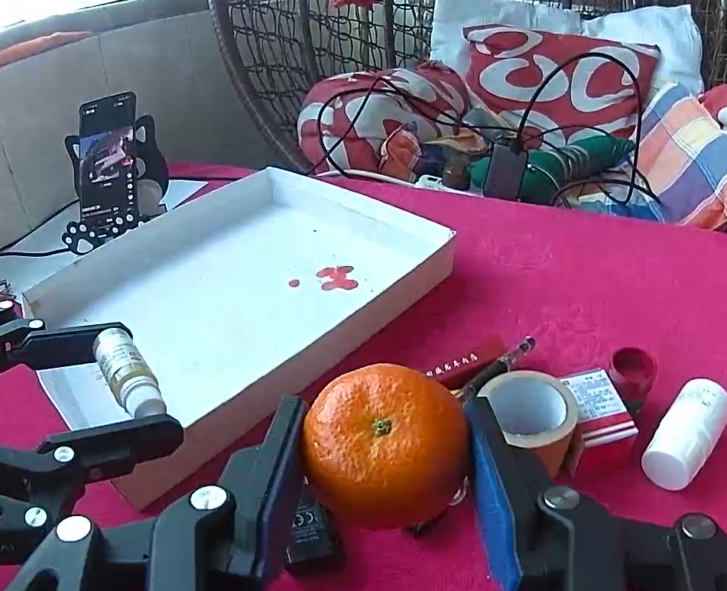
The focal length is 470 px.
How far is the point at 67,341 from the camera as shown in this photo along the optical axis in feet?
0.605

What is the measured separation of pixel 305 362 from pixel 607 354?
20.3 cm

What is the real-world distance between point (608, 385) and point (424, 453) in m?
0.181

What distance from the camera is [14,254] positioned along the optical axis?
45.0 cm

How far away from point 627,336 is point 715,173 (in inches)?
10.37

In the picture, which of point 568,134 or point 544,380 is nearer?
point 544,380

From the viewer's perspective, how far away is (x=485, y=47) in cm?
78.0

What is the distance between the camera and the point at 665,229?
40.5cm

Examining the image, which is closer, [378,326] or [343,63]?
[378,326]

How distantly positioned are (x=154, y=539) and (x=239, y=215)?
1.513 ft

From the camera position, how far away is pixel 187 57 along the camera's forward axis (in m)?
0.719

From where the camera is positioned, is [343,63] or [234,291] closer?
[234,291]

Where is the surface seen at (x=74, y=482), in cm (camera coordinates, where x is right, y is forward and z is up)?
(-9.2, 12.1, -6.0)

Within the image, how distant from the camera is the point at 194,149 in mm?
796

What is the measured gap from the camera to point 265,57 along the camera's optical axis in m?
0.651

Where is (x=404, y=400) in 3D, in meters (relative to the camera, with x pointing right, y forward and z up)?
(0.009, 0.106, -0.024)

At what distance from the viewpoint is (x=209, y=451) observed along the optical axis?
0.252 meters

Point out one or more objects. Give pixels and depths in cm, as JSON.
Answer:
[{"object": "stand", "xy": [150, 166], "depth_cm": 49.6}]
